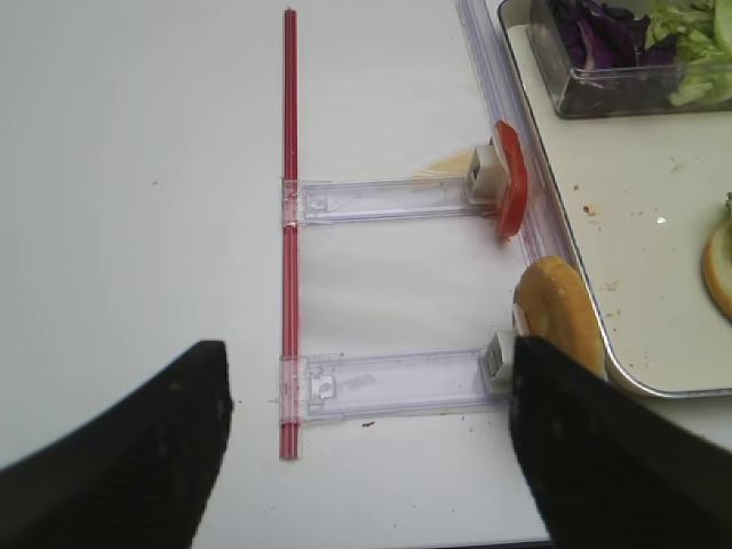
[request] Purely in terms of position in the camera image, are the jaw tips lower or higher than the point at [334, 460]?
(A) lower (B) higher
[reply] B
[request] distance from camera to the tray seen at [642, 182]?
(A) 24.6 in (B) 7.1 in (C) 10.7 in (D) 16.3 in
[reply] D
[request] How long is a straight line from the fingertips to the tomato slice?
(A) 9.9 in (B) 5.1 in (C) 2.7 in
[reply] A
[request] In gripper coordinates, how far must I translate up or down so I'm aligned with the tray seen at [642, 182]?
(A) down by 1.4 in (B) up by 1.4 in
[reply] A
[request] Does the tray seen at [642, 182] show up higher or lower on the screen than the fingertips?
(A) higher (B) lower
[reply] A
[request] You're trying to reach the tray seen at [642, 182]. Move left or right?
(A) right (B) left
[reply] A
